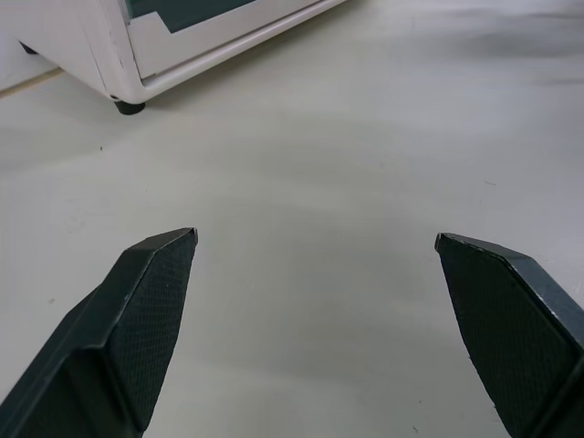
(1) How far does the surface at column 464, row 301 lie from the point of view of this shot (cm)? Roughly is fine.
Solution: Estimated at 9 centimeters.
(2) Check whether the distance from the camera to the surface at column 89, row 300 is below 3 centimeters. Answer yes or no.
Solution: no
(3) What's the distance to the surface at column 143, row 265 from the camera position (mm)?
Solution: 70 millimeters or so.
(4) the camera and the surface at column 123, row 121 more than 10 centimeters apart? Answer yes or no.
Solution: yes
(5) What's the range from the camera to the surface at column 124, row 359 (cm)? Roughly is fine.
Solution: Its depth is about 6 centimeters.
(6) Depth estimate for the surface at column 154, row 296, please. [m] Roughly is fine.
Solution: That's 0.07 meters.
